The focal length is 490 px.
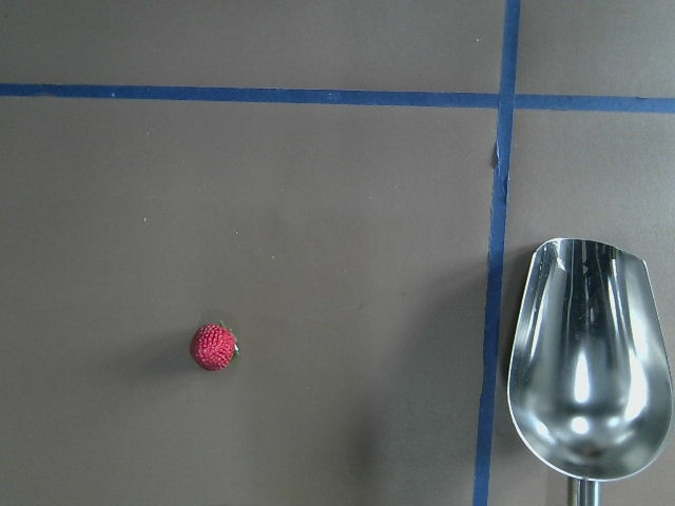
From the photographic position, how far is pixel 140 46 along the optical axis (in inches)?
14.29

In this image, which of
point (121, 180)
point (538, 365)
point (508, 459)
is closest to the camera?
point (538, 365)

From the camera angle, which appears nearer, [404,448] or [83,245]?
[404,448]

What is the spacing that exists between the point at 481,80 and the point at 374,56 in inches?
2.99

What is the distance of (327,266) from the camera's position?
35.1 centimetres

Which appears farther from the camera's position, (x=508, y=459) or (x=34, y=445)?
(x=34, y=445)

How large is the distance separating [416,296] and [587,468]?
14.6cm

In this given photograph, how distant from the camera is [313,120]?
35.0cm

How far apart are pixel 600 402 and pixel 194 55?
36.5 cm

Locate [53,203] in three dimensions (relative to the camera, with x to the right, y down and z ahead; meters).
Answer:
(-0.218, -0.036, 0.373)

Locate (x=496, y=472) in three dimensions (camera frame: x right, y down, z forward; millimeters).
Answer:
(110, 155, 340)

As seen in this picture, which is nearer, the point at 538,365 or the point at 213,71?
the point at 538,365

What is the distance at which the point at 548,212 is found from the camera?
0.333m

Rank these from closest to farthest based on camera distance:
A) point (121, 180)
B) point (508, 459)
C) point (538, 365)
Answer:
1. point (538, 365)
2. point (508, 459)
3. point (121, 180)

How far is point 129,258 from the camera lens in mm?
367

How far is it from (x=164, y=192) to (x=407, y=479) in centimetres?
27.3

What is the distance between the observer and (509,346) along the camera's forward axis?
1.105ft

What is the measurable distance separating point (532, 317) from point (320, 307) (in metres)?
0.143

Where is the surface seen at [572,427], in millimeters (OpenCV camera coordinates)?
(148, 112, 308)

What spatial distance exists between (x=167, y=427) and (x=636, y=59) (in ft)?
1.382

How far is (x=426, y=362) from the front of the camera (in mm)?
344

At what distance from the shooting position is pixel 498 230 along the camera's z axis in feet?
1.106

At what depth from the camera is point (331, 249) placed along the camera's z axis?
0.350 metres
